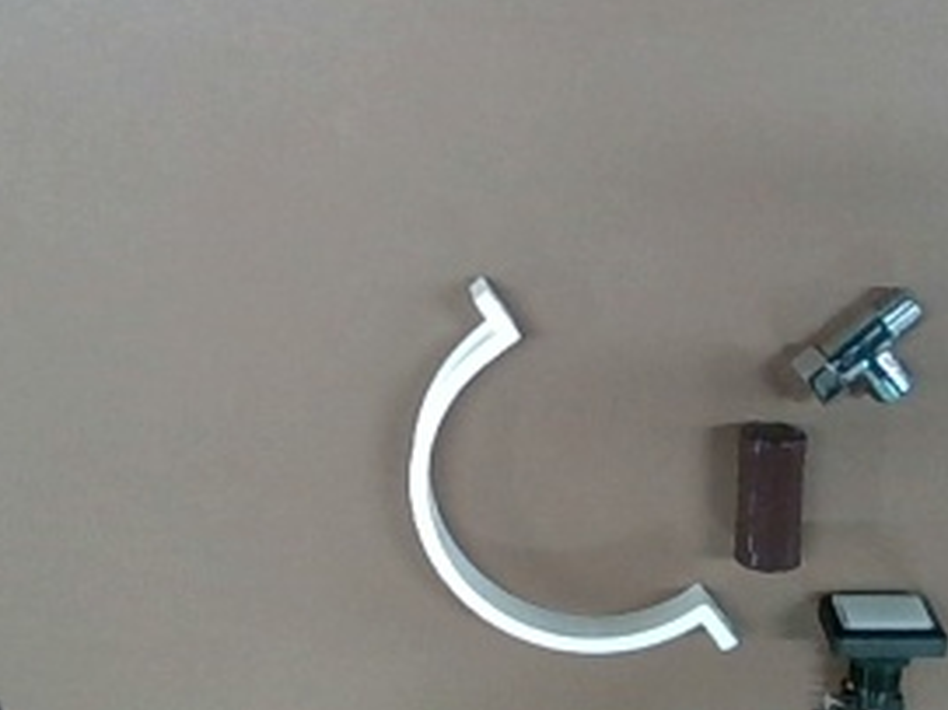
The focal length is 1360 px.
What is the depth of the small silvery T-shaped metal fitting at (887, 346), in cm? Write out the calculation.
Actual size ≈ 5.6 cm
Opposite edges: (824, 400), (923, 317)
Size in the image = √((923 - 824)² + (400 - 317)²) = 129 px
Depth = focal length × actual size / size in the image = 1360 × 5.6 / 129 = 59.0 cm
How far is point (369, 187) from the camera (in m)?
0.59
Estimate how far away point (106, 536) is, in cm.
61.6
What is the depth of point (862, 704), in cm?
61.9
